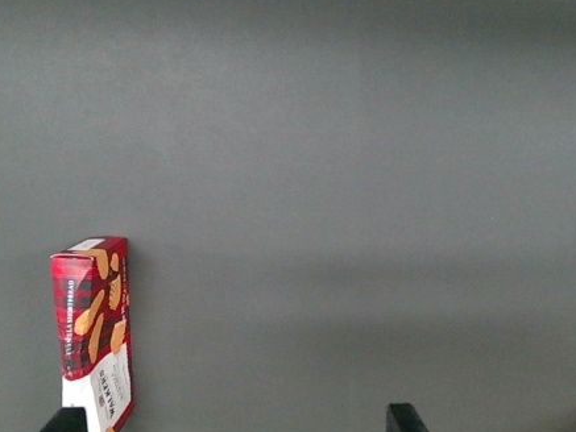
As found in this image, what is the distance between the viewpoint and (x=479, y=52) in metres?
0.536

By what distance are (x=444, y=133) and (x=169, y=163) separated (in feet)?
0.945

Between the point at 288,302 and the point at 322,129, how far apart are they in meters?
0.187

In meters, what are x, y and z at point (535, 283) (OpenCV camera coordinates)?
(0.272, 0.075, 0.565)

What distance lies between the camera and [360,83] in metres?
0.533

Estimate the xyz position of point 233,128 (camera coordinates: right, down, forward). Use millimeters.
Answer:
(-56, -90, 531)

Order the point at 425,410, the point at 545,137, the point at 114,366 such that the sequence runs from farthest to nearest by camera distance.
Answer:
the point at 425,410, the point at 545,137, the point at 114,366

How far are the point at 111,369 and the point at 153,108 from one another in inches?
10.52

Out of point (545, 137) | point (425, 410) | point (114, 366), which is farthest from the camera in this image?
point (425, 410)

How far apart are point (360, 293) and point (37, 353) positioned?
1.177ft

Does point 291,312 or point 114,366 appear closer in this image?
point 114,366

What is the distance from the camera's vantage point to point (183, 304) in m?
0.547

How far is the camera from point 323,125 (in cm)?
53.5

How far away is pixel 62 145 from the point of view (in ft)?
1.716

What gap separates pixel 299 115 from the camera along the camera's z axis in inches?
20.98

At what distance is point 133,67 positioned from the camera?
1.705 feet

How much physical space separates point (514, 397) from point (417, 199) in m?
0.255

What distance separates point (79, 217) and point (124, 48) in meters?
0.180

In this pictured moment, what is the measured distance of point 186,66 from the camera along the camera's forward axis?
522mm

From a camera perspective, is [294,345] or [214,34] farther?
[294,345]

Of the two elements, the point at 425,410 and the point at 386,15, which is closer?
the point at 386,15

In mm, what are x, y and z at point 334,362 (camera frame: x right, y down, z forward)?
(51, 164, 561)

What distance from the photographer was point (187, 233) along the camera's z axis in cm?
53.9
